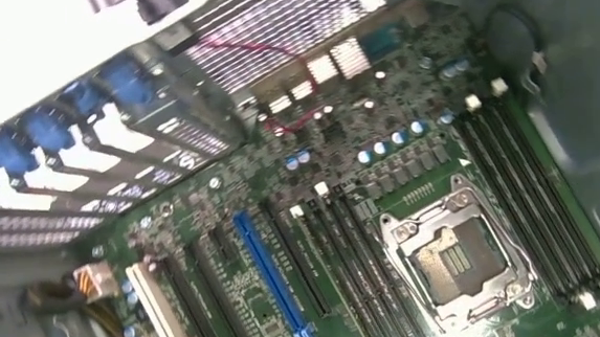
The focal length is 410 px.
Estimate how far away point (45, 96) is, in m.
0.146
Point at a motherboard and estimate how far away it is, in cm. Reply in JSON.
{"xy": [394, 216], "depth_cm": 28.3}
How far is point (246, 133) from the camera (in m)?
0.291
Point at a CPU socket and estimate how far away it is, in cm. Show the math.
Location: (454, 252)
Edges: (412, 289), (505, 228)
Apparent size = √((505 − 412)² + (289 − 228)²) = 111 px
Actual size ≈ 7.5 cm
Depth = focal length × actual size ÷ apparent size = 410 × 7.5 ÷ 111 = 27.7 cm
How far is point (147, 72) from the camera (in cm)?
18.1
